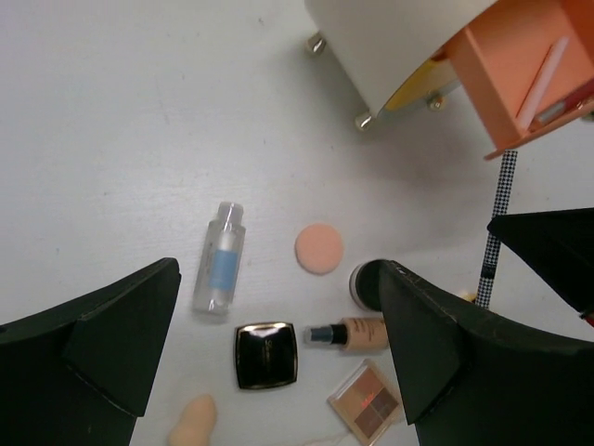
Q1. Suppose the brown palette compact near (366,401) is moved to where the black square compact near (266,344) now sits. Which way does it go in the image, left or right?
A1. Left.

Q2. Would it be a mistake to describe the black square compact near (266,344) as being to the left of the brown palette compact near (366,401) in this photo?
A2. No.

